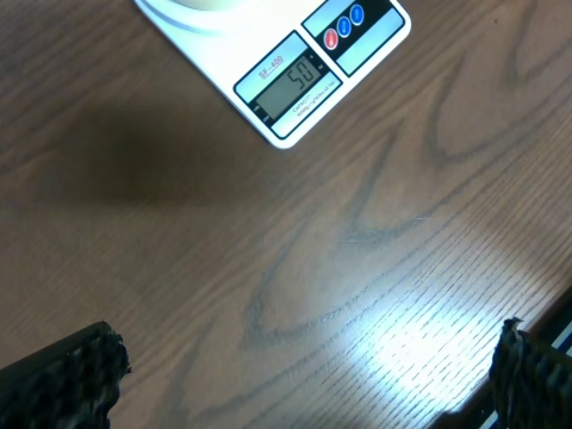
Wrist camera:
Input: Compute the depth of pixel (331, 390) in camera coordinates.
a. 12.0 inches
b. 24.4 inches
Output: a.
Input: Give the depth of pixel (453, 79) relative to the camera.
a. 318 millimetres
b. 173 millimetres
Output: a.
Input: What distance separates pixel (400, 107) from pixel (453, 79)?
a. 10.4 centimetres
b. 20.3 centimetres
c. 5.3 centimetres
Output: c.
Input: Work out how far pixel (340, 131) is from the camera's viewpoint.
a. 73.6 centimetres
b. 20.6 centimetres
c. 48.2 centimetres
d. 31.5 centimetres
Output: d.
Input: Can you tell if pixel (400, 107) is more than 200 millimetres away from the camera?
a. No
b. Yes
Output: b.
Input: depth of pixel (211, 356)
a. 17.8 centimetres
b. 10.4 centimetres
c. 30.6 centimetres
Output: c.
